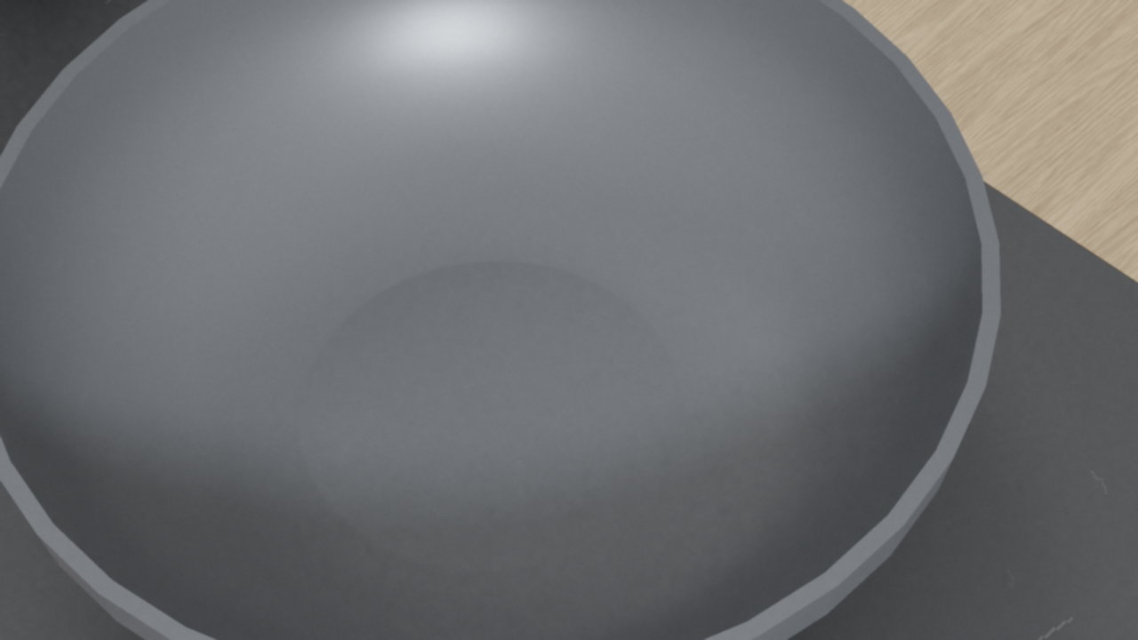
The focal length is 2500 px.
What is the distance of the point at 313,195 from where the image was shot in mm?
484

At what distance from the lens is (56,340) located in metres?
0.443

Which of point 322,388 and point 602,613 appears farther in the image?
point 322,388

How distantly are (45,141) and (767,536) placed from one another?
0.480 ft

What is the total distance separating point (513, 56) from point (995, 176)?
3.781 feet

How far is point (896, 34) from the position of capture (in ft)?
5.533

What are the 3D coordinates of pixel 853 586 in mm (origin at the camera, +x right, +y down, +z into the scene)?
(45, 42, 390)

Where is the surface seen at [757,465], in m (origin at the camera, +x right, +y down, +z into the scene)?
(0.034, 0.026, 0.447)

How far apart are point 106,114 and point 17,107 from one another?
0.061 meters

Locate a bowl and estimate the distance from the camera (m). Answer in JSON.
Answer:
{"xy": [486, 316], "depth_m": 0.472}

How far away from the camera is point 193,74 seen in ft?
1.550

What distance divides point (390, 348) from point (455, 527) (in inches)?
1.67

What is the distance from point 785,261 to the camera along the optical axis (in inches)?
18.44

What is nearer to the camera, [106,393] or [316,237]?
[106,393]

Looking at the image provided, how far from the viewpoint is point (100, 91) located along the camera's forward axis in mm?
458

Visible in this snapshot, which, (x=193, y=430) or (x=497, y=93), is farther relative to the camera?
(x=497, y=93)

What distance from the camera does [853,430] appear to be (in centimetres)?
43.9

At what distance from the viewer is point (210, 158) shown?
0.476 meters
